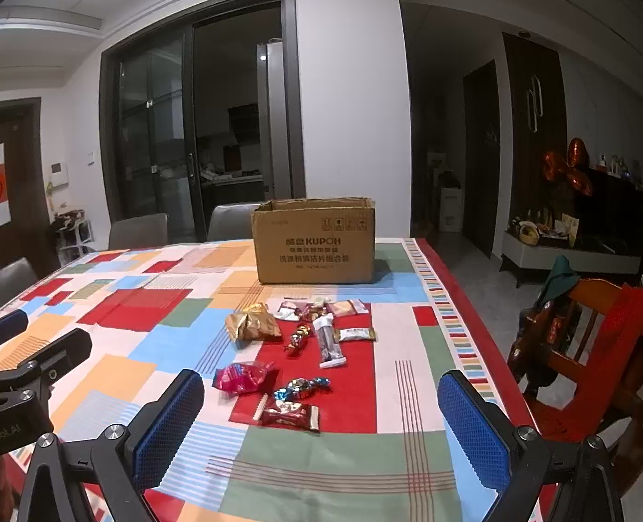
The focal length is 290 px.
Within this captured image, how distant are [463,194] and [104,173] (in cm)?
384.1

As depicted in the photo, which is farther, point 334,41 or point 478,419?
point 334,41

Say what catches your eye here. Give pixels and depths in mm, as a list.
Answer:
- gold packet (254,323): 390 mm
- red bar packet (290,415): 250 mm
- open cardboard box (315,245): 536 mm
- patchwork tablecloth (345,472): 201 mm
- blue foil candy (303,387): 292 mm
- pink packet (243,378): 296 mm

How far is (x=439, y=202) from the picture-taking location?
346.3 centimetres

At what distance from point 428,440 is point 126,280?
78.1cm

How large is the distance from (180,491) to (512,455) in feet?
0.882

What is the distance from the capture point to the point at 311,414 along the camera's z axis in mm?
263

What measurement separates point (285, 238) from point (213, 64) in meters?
3.685

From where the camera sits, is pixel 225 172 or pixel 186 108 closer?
pixel 186 108

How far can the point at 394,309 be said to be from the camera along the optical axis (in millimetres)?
464

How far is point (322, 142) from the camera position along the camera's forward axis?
1.484 metres

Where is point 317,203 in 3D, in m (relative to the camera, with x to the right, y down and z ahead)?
(-0.008, -0.132, 0.650)

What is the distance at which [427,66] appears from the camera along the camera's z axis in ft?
9.433

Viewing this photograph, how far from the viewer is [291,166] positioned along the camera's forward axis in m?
1.559

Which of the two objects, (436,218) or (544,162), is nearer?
(544,162)

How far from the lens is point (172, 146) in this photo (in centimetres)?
166.1

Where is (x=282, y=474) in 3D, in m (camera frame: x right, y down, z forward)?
(-0.035, 0.189, 0.201)

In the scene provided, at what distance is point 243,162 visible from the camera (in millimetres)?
3889
